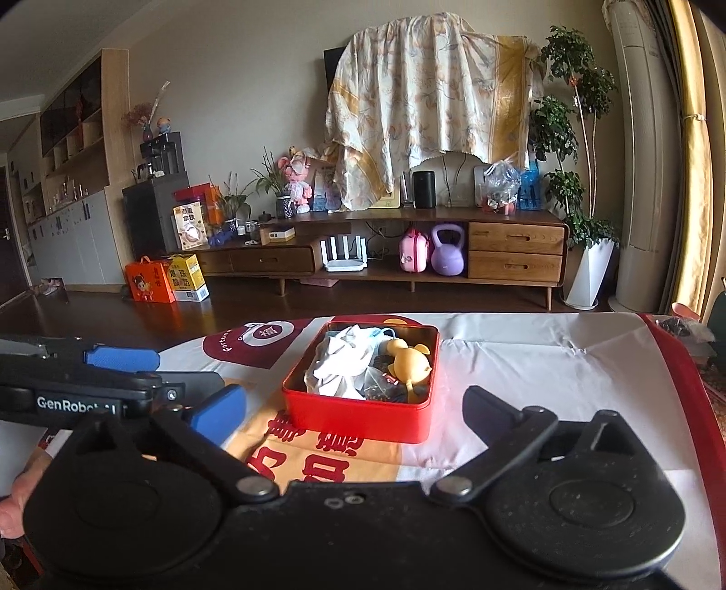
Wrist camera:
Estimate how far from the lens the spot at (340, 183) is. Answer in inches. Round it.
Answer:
Maybe 74 in.
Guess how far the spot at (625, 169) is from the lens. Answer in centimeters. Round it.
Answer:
About 128 cm from the camera.
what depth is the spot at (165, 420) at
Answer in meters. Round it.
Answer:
0.08 m or so.
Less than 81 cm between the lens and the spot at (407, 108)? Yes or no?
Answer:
no
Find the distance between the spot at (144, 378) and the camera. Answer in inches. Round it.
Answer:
Maybe 5 in.
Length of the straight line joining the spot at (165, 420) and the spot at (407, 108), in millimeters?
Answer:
Approximately 1895 mm.
